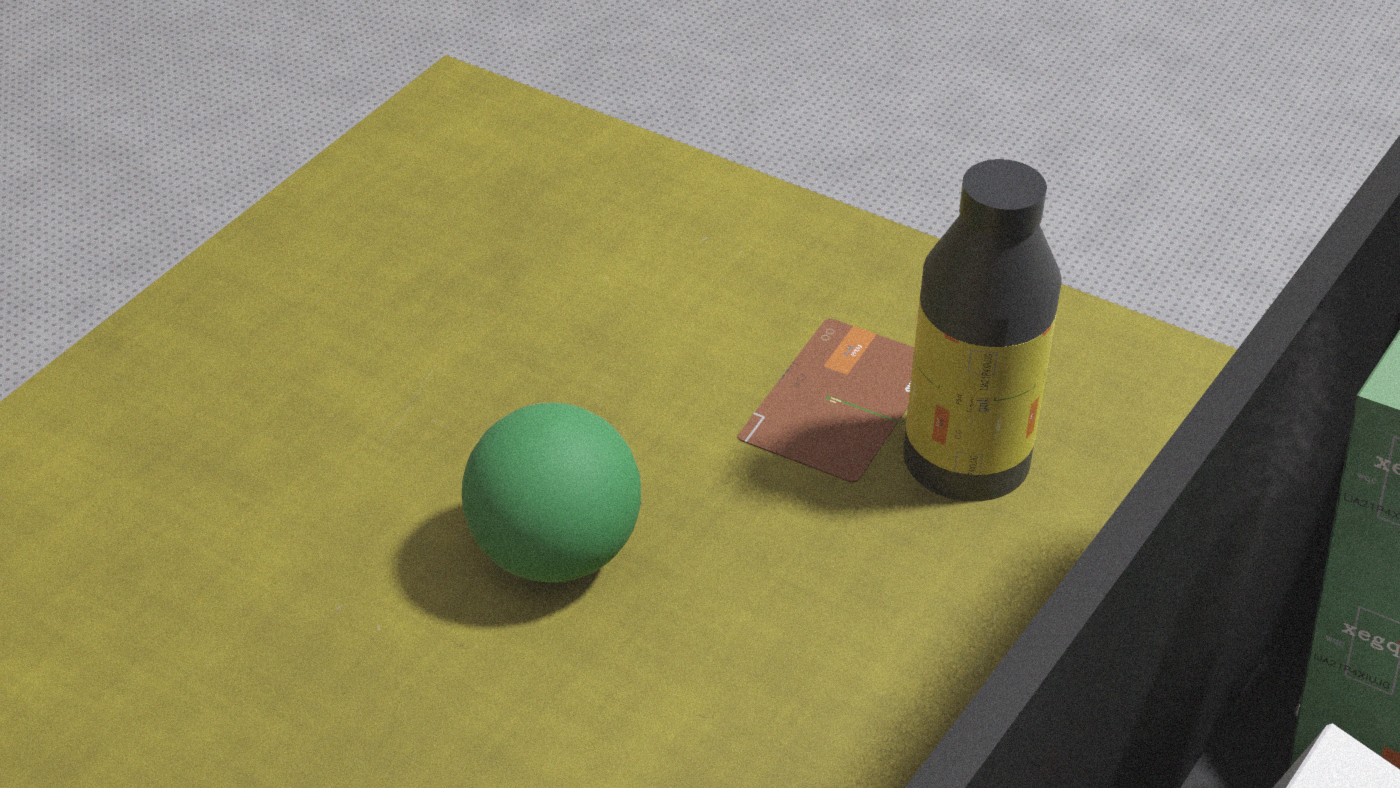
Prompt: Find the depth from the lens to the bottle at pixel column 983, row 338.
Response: 73.9 cm.

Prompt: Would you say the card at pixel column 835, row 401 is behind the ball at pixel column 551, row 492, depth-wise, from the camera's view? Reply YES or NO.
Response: YES.

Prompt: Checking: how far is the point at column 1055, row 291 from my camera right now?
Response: 74.2 cm.

